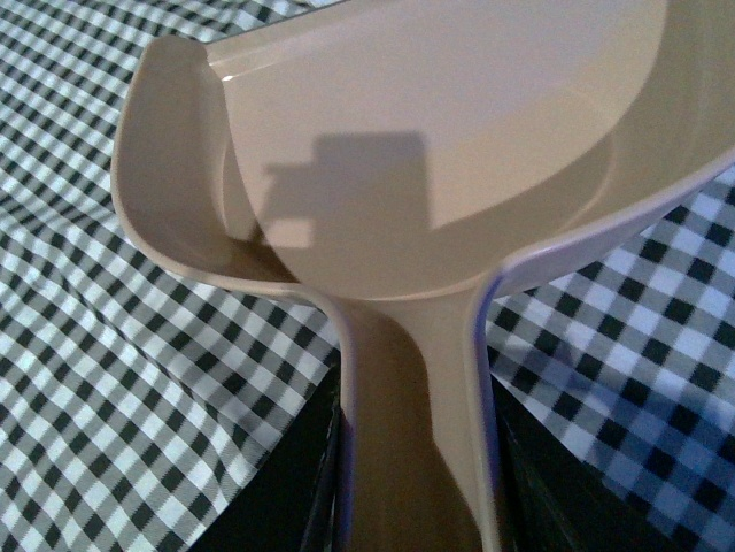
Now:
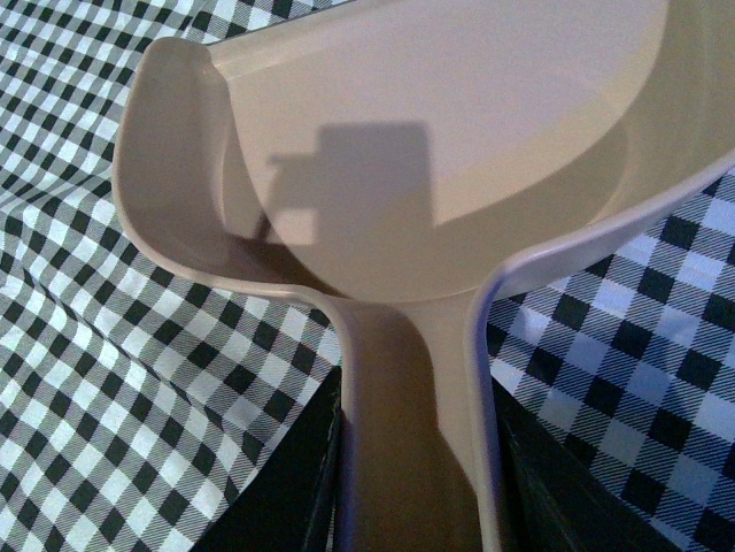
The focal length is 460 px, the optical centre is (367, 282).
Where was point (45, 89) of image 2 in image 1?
[92, 126]
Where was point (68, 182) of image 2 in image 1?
[106, 208]
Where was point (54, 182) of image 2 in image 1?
[94, 207]
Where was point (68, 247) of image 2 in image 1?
[103, 263]
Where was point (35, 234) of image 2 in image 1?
[75, 249]
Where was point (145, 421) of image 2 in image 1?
[154, 410]
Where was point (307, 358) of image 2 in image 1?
[288, 371]
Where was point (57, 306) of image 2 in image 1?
[89, 310]
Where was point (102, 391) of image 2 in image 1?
[121, 383]
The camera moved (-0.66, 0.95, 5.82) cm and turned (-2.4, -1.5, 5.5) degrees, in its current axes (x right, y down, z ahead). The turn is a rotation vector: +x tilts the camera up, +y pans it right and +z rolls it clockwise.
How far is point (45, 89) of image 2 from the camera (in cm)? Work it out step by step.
Match in image 1: (92, 126)
Lens distortion: small
With the camera's turn undone = (92, 126) rotated by (2.4, 1.5, -5.5) degrees = (90, 134)
Parallax in x = 90 - 45 = 45 px
Pixels from centre = 90 - 367 = -277 px
Depth = (focal length * move right - pixels from centre * move ahead) / parallax = (460 * (-0.66) - (-277) * 5.82) / 45 = (-303.6 - (-1612.14)) / 45 = 1308.54 / 45 = 29.1 cm
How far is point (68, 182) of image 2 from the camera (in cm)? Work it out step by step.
Match in image 1: (106, 208)
Lens distortion: small
With the camera's turn undone = (106, 208) rotated by (2.4, 1.5, -5.5) degrees = (113, 214)
Parallax in x = 113 - 68 = 45 px
Pixels from centre = 113 - 367 = -254 px
Depth = (focal length * move right - pixels from centre * move ahead) / parallax = (460 * (-0.66) - (-254) * 5.82) / 45 = (-303.6 - (-1478.28)) / 45 = 1174.68 / 45 = 26.1 cm
